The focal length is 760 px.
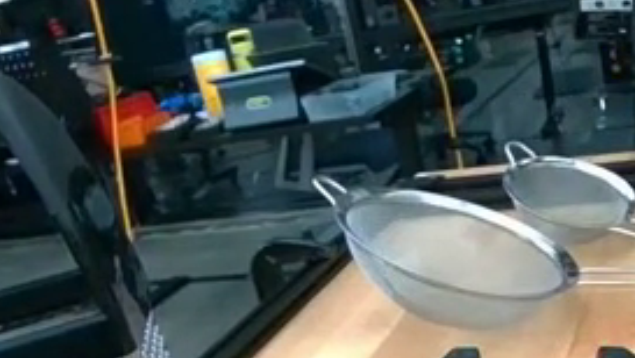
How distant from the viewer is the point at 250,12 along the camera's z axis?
3.68 metres

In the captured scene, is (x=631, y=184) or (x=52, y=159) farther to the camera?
(x=631, y=184)

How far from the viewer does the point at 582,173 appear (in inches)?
26.36

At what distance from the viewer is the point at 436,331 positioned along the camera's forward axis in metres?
0.54

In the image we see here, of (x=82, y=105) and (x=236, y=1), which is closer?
(x=82, y=105)

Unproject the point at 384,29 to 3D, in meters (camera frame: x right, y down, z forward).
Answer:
(0.313, -0.669, 3.452)

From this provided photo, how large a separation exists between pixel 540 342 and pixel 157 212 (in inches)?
142.87

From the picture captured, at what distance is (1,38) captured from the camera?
9.074ft

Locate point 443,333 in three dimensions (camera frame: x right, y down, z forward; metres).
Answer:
(0.090, 0.111, 0.530)

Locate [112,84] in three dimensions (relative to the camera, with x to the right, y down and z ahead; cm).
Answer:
(-68.9, -31.8, 283.0)

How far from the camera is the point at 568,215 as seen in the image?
62.2cm

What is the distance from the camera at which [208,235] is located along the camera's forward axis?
14.029ft

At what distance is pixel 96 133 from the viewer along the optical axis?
2.80 metres

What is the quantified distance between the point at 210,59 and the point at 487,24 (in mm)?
1376

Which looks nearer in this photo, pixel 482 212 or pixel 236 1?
pixel 482 212

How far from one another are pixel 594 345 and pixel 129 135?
2372 mm

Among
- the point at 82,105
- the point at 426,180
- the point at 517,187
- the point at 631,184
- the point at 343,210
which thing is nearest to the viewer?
the point at 343,210

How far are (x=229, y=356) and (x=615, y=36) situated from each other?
14.91 inches

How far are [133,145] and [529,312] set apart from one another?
2.32 metres

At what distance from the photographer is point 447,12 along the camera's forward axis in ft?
11.23

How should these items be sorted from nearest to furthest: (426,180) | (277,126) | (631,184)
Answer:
1. (631,184)
2. (426,180)
3. (277,126)

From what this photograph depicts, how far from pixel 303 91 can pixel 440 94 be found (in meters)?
0.70

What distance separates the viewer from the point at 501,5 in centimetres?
335.7
